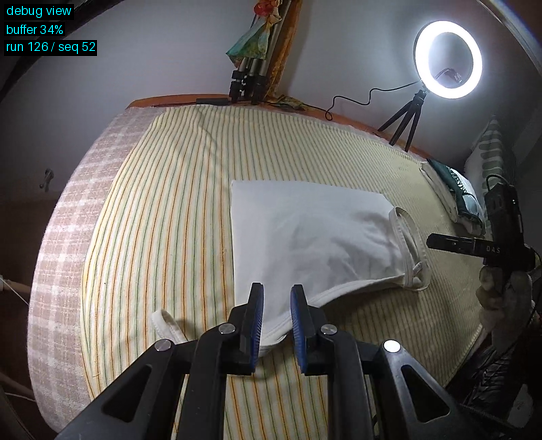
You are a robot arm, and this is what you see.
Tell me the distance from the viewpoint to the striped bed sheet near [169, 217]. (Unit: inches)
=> 7.9
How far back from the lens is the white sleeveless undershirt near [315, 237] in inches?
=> 7.4
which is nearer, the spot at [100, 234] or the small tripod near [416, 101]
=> spot at [100, 234]
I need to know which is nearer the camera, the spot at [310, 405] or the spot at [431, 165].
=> spot at [310, 405]
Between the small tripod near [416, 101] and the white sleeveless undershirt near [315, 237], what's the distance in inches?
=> 22.0
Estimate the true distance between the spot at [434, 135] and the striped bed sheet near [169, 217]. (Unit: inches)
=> 34.2
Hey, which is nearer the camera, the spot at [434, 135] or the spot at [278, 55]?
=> spot at [278, 55]
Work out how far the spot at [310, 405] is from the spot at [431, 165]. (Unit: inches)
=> 22.9
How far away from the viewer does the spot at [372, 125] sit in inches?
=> 20.5
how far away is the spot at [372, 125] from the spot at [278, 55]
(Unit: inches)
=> 14.2
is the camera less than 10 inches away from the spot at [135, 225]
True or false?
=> True.
